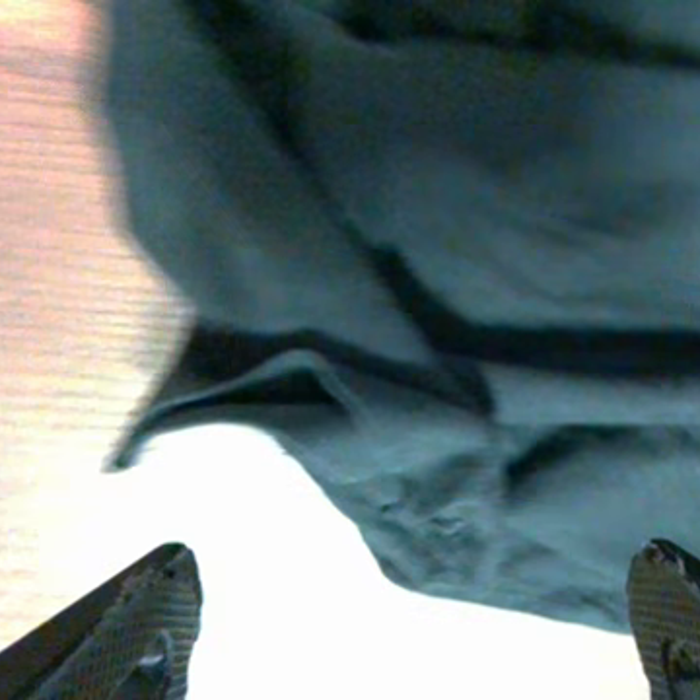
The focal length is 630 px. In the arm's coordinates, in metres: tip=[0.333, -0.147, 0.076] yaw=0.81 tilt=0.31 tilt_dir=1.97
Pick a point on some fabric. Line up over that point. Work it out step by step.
Fabric: pixel (592, 245)
Where the gripper would land: (380, 439)
Offset right in the picture ≈ 0.061 m
Offset up in the picture ≈ 0.049 m
Picture right, in the arm's axes = (cos(yaw), sin(yaw)) = (cos(0.81), sin(0.81)) = (0.689, 0.724)
Picture up, in the arm's axes = (-sin(yaw), cos(yaw)) = (-0.724, 0.689)
Move = offset right * picture right + offset up * picture up = 0.061 * (0.689, 0.724) + 0.049 * (-0.724, 0.689) = (0.007, 0.078) m
Target = tip + move = (0.333, -0.147) + (0.007, 0.078) = (0.340, -0.069) m
Length of the move = sqrt(0.007^2 + 0.078^2) = 0.078 m
Already lined up (within 0.02 m)? 0.078 >= 0.02, so no
